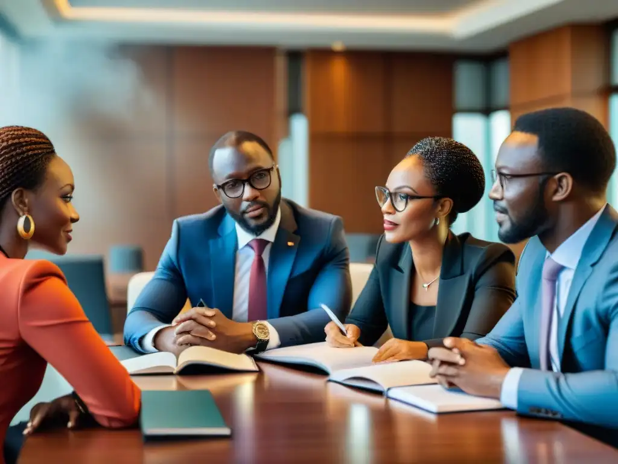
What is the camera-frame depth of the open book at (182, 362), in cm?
179.7
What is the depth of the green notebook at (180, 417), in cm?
129.1
